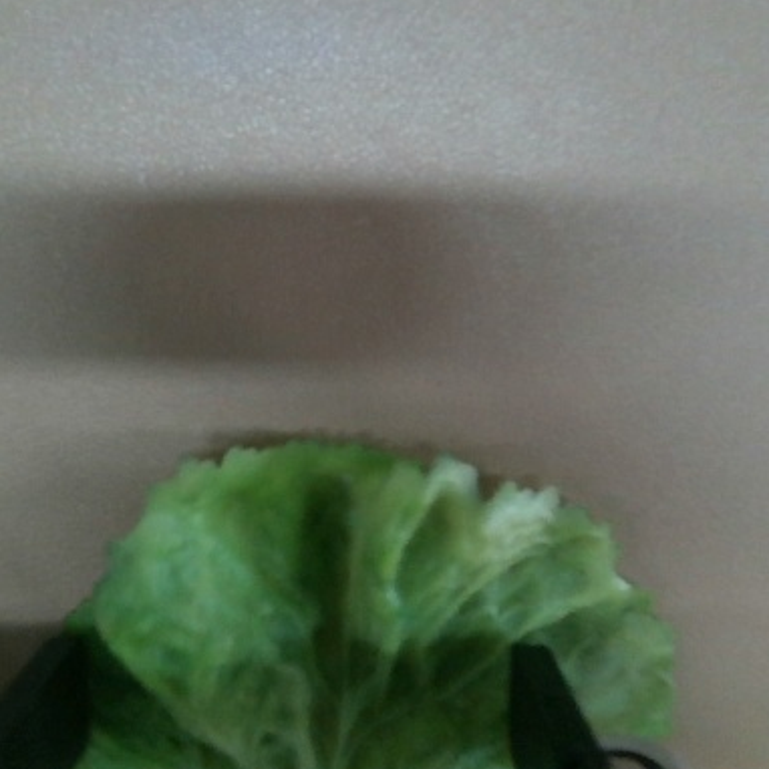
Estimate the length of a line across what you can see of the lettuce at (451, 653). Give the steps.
Physical size ≈ 10.9 cm
Opposite edges: (91, 653), (671, 653)
Size in the image = 671 - 91 = 580 px
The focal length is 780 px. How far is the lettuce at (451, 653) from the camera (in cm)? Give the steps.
Depth = focal length * physical size / size in the image = 780 * 10.9 / 580 = 14.7 cm
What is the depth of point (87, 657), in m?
0.145
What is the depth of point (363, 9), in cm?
12.8
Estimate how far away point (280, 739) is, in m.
0.136
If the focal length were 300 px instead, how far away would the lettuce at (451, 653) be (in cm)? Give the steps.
Depth = focal length * physical size / size in the image = 300 * 10.9 / 580 = 5.6 cm
